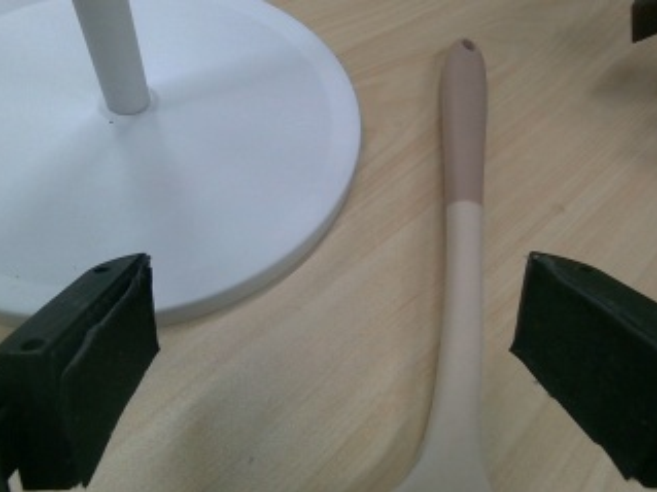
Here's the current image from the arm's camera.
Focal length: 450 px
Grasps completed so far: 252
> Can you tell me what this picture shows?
A two-tone utensil with a pinkish-brown grip lies beside a round white base with an upright post, with dark gripper fingers at the left and right edges.
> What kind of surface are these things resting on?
They are on a light surface with a wood-grain look.
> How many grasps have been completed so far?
So far, 252 grasps have been completed.
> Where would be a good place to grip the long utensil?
Around the middle of its handle.
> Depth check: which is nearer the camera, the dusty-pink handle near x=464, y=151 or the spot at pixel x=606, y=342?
the spot at pixel x=606, y=342
